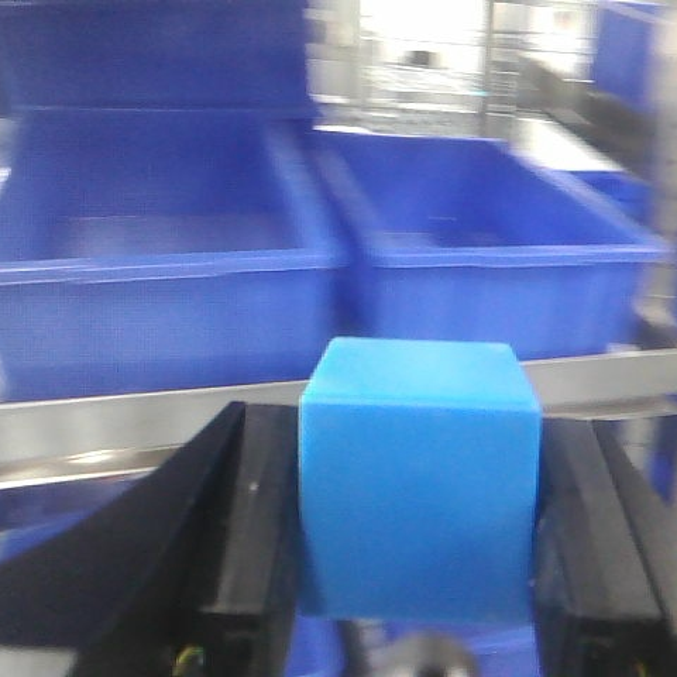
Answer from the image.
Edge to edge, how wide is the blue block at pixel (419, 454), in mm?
34 millimetres
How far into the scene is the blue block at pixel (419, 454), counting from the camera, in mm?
100 millimetres
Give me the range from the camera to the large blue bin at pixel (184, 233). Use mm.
1009 millimetres
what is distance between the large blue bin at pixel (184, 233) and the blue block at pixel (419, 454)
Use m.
0.968 metres
